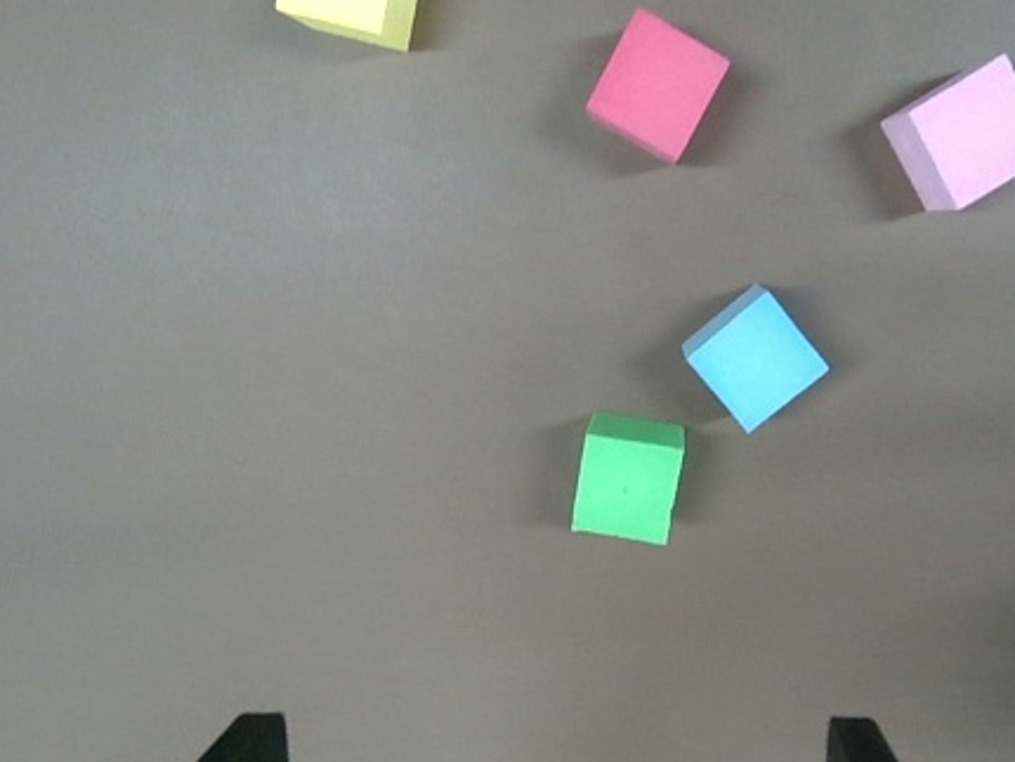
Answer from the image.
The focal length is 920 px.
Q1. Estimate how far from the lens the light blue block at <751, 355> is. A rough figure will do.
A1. 533 mm.

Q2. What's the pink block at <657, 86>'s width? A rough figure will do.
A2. 58 mm.

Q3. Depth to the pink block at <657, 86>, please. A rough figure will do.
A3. 502 mm.

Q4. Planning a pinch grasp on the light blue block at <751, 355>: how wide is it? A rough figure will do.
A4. 60 mm.

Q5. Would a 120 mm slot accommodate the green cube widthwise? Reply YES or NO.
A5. YES.

